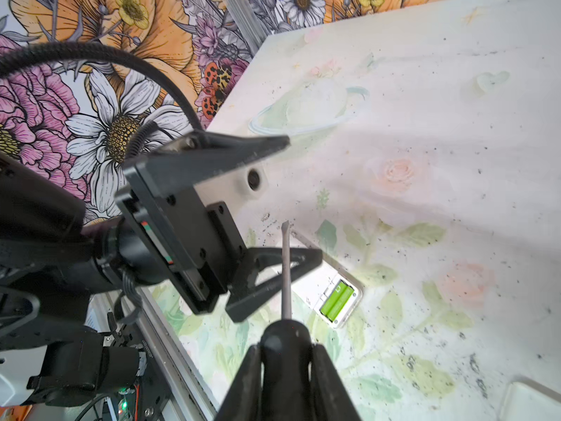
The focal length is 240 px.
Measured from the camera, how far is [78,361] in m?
0.308

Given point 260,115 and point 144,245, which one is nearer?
point 144,245

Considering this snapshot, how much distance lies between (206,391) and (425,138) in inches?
17.99

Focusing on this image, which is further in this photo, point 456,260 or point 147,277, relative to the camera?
point 456,260

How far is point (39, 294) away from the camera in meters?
0.165

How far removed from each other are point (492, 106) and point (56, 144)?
75.5cm

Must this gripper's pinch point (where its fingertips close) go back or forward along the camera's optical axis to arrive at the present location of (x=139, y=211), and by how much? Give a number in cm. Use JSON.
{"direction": "forward", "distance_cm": 4.4}

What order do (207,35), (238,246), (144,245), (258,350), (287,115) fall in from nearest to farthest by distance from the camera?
(258,350) < (144,245) < (238,246) < (287,115) < (207,35)

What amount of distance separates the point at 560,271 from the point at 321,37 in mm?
586

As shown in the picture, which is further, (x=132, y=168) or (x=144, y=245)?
(x=144, y=245)

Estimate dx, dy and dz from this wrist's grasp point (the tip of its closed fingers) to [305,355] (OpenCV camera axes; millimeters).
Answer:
(8, -7, -10)

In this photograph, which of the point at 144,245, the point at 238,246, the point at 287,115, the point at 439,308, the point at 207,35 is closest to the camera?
the point at 144,245

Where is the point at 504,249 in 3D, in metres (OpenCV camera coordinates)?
(0.224, 0.036, 0.227)

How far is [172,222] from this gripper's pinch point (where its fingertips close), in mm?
94

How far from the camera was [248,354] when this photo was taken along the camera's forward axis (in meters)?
0.081

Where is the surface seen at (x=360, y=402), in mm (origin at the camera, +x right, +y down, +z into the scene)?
(83, 186, 232)

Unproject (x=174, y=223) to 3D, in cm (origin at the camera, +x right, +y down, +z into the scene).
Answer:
(-6.3, 0.8, 14.1)

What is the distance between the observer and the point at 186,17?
60.7 centimetres

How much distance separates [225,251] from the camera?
7.85 inches

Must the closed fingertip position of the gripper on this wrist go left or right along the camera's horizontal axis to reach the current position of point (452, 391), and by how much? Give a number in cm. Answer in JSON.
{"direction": "right", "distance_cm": 15.5}

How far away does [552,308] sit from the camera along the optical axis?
0.634 feet

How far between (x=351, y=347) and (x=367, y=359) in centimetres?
2.1

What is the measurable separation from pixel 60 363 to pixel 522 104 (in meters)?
0.640

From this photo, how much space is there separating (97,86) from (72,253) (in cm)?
52.0

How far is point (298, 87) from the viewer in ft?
1.746

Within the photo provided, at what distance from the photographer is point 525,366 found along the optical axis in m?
0.186

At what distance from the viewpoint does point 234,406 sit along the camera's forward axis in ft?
0.193
